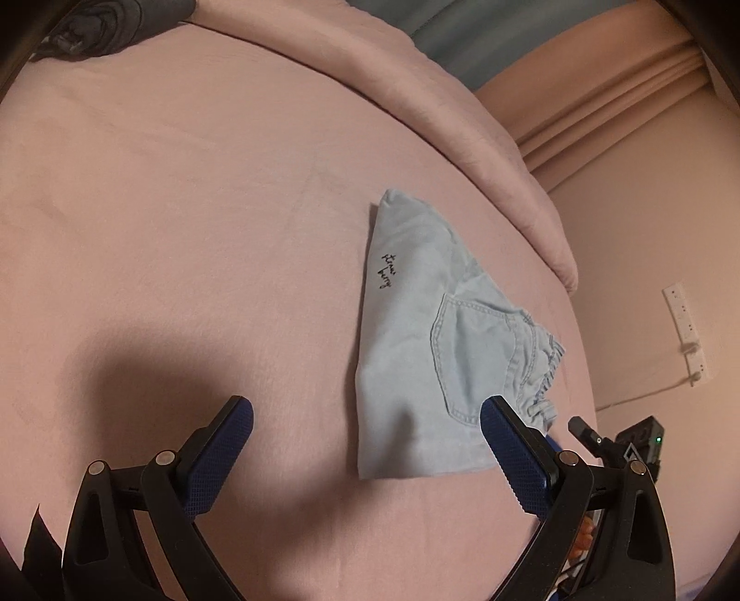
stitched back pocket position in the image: (471, 361)
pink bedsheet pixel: (184, 230)
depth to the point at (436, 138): 40.4 cm
